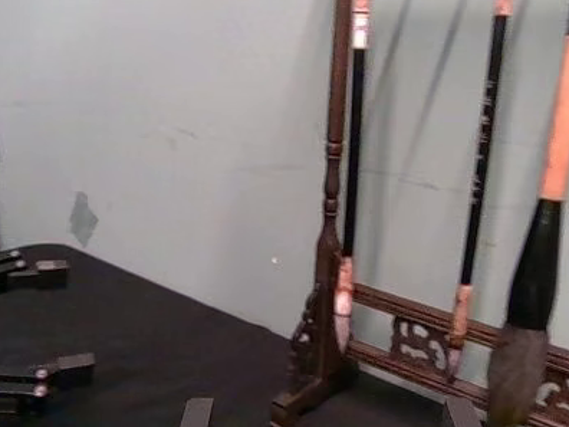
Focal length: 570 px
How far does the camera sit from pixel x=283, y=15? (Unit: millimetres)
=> Approximately 476 millimetres.
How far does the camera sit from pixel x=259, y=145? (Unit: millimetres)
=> Approximately 522 millimetres.
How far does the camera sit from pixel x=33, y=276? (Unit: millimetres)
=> Approximately 342 millimetres.
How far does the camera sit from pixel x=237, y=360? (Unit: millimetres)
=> Approximately 503 millimetres.
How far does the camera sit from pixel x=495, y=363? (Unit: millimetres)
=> Approximately 316 millimetres.
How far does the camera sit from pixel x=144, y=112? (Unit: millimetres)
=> Approximately 623 millimetres.
